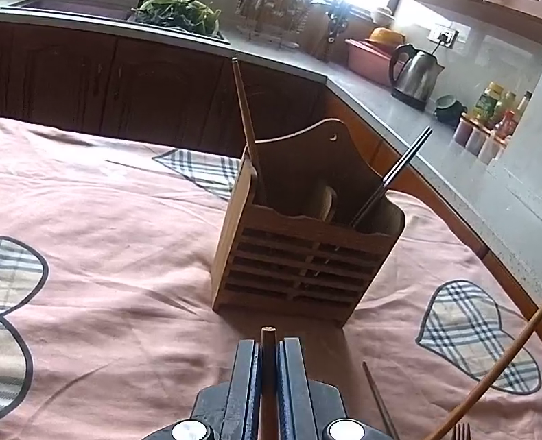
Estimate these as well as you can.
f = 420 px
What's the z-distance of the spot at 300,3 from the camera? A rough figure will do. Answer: About 63 in
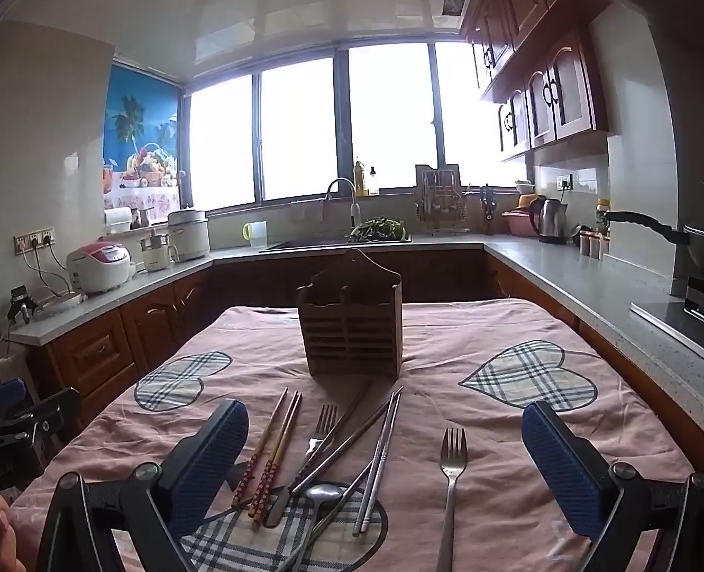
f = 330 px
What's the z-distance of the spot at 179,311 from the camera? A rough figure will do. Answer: About 55 in
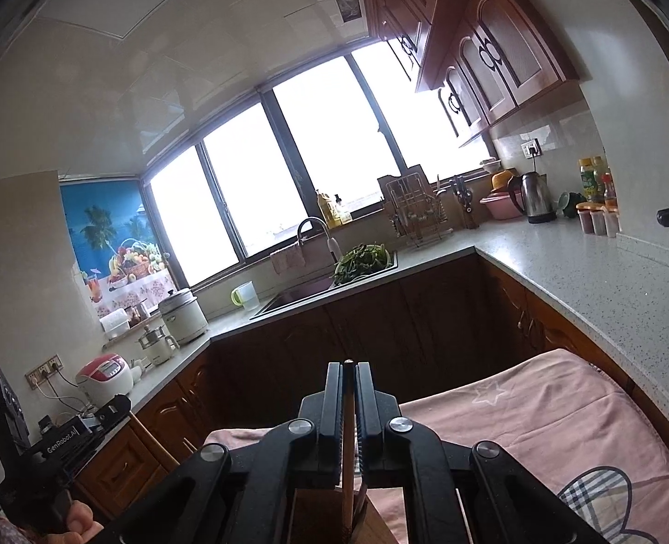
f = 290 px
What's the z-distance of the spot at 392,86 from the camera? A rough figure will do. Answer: About 65 in
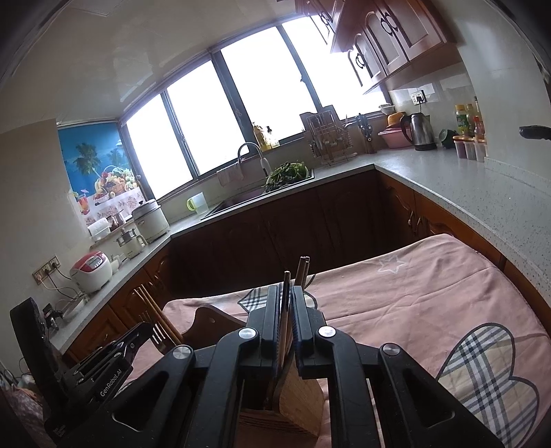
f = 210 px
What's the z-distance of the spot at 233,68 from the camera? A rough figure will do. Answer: About 58 in
